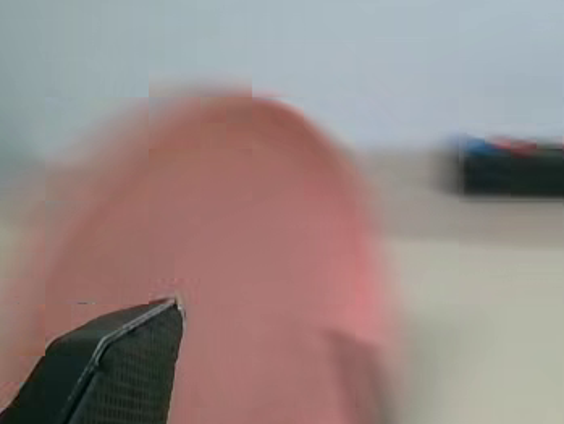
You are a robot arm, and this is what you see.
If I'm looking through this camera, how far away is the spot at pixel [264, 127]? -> 230 mm
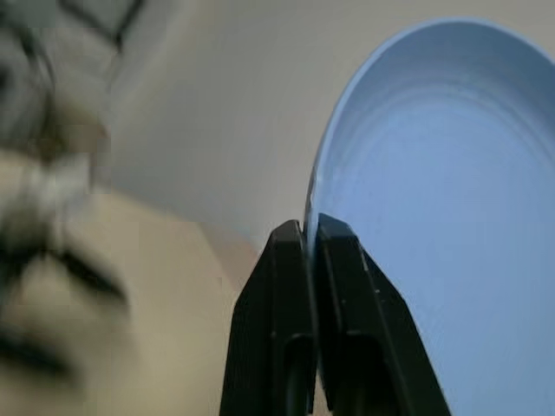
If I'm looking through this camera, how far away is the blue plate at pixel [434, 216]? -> 126 mm
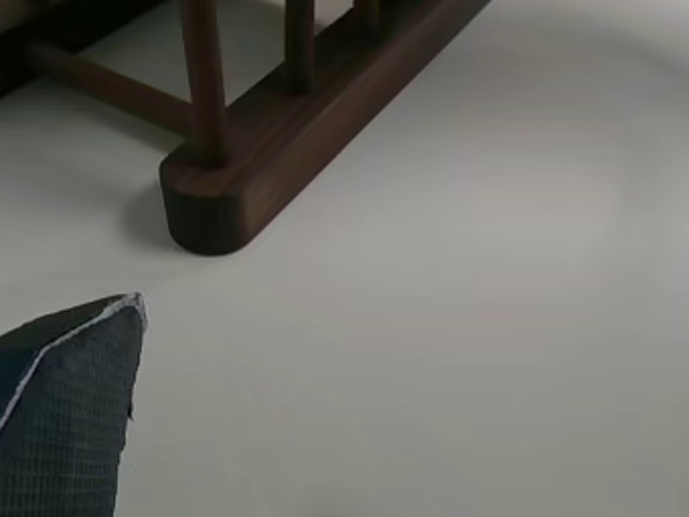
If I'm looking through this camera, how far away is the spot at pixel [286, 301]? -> 194 mm
